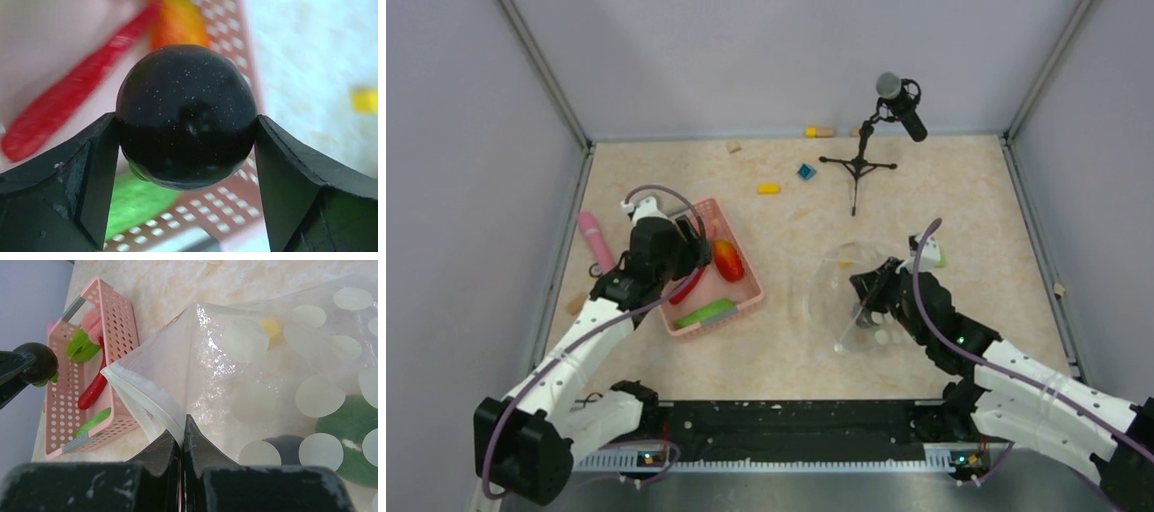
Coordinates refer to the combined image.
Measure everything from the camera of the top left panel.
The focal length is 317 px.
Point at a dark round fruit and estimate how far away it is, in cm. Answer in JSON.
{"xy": [186, 112], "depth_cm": 11.7}
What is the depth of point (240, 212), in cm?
25.9
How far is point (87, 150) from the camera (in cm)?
10.0
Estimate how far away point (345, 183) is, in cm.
7.1
